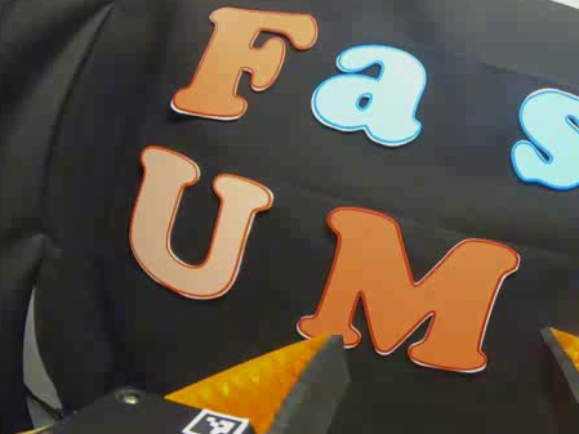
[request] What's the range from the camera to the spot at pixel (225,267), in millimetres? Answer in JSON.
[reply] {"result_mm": 760}
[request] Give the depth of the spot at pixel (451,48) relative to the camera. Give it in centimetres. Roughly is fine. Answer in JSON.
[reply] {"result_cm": 64}
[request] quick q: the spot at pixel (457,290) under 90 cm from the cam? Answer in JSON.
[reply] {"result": true}
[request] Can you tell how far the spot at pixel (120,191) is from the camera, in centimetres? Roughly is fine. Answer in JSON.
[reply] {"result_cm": 83}
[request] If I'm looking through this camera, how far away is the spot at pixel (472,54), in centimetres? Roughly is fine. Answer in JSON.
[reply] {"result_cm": 63}
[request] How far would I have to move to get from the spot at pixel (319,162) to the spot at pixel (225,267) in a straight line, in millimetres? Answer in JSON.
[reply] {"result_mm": 280}
